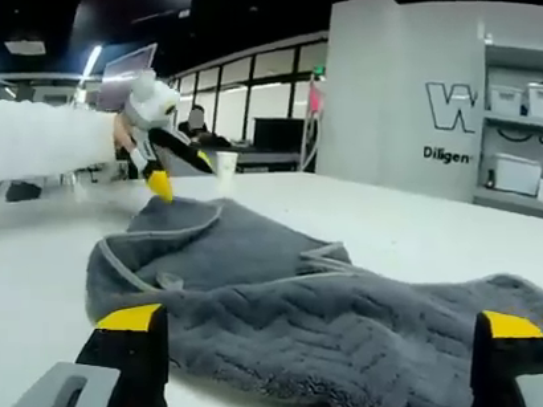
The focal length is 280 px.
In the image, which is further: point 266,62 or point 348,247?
point 266,62

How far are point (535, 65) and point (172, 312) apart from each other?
268.8 cm

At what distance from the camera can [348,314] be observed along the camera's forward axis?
6.98 inches

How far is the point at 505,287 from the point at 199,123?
11.588ft

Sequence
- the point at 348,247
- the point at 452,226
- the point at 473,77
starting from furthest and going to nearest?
the point at 473,77 → the point at 452,226 → the point at 348,247

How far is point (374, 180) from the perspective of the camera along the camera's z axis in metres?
2.700

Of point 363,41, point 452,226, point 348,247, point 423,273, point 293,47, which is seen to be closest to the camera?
point 423,273

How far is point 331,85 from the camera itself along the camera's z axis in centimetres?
282.4

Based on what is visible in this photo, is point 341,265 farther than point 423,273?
No

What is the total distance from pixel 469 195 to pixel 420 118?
870 mm

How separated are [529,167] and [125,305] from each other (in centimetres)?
231.9

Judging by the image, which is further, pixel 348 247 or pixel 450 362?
pixel 348 247

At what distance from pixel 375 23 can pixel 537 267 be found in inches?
117.61

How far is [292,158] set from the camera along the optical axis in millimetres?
3022

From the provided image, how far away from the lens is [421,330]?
0.543 feet

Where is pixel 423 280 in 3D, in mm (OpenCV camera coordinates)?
(169, 91, 277)

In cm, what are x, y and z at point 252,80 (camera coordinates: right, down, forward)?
(-39.0, -217.4, 464.9)

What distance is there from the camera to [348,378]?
0.114 metres

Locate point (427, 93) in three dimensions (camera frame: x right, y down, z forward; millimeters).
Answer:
(1455, -1046, 2215)

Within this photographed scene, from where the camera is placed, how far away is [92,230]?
35.4cm

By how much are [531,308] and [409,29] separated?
9.737ft

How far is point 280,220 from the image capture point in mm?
496

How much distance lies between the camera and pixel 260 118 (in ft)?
14.291
